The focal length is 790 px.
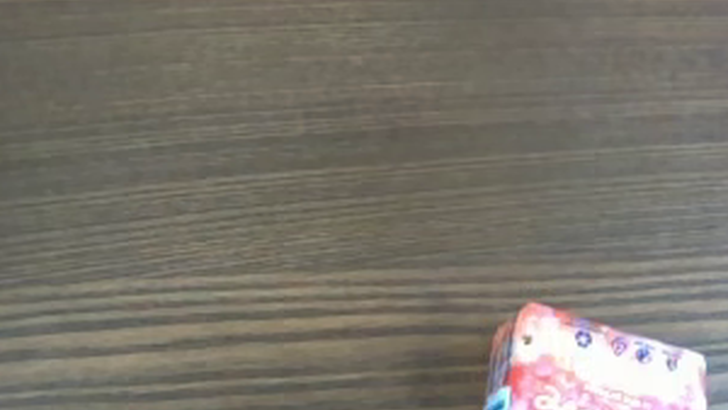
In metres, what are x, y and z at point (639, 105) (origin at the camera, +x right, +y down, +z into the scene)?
(0.104, -0.037, 0.314)

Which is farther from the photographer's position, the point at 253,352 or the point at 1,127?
the point at 1,127

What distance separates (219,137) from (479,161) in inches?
3.59

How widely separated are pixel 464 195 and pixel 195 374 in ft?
0.364

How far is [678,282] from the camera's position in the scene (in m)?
0.273

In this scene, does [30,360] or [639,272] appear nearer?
[30,360]

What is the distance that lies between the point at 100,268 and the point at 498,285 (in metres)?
0.126

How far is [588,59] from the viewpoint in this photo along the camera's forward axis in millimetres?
322

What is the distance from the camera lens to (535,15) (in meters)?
0.329

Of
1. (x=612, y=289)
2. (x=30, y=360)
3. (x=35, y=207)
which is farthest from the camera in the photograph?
(x=612, y=289)

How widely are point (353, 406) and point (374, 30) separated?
0.489ft

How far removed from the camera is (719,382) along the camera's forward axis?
0.839 feet

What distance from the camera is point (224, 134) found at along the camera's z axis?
0.877ft

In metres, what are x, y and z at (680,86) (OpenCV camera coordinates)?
(0.123, -0.046, 0.324)

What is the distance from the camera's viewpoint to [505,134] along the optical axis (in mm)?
292

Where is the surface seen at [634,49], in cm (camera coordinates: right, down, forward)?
(10.7, -6.2, 33.0)

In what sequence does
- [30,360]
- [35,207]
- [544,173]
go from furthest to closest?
[544,173] > [35,207] > [30,360]

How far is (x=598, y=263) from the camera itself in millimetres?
270

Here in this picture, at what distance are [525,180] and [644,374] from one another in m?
0.086

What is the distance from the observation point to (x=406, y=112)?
28.9 cm

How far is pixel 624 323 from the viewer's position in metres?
0.260

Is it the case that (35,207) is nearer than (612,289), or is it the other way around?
(35,207)

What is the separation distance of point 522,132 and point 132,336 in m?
0.157
